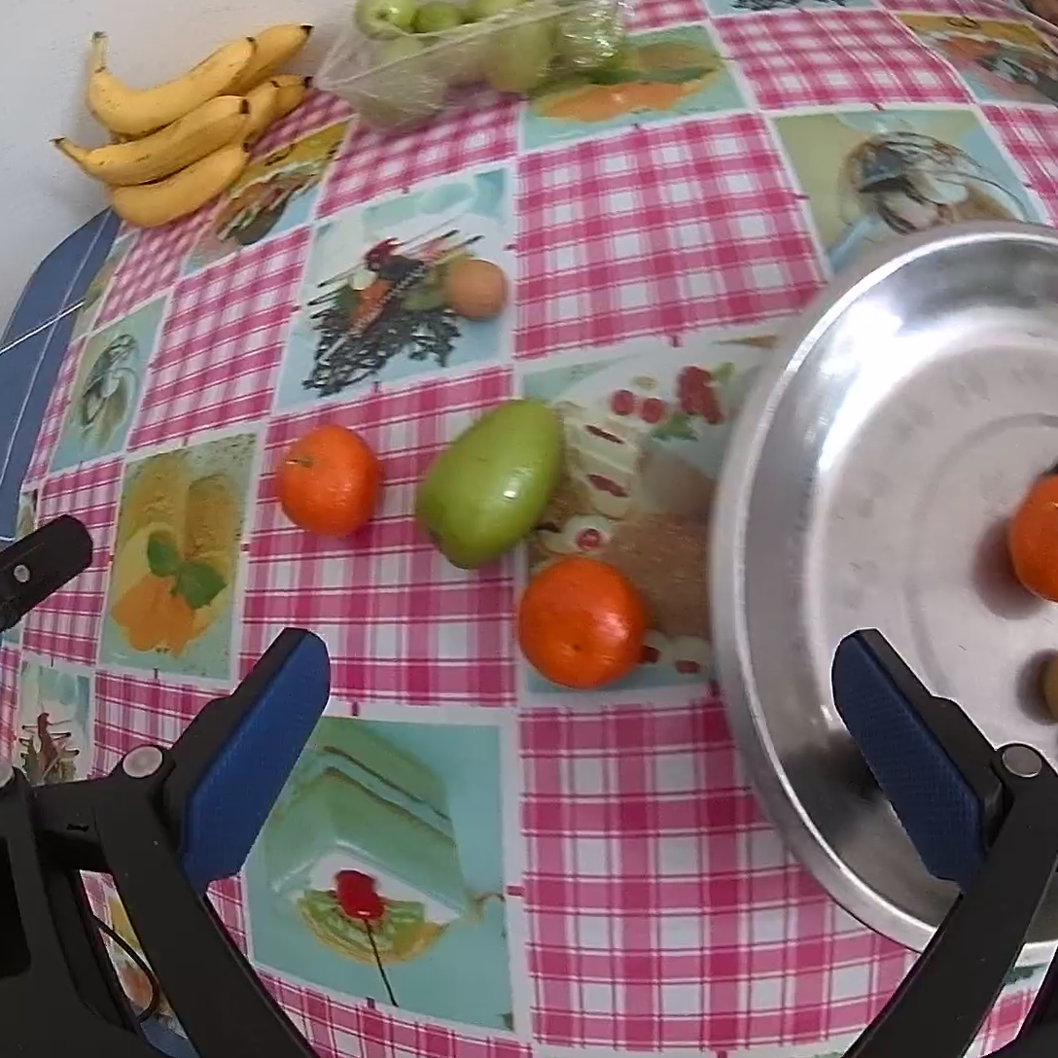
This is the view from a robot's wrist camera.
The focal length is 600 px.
Q1. For someone behind the camera facing the same way, is the steel tray located at (784, 535) on their right-hand side?
A) no
B) yes
A1. B) yes

Q2. If the frame stays fixed, which way must the picture move to put the steel tray located at (784, 535) in the centre, left or right?
A) left
B) right
A2. A) left

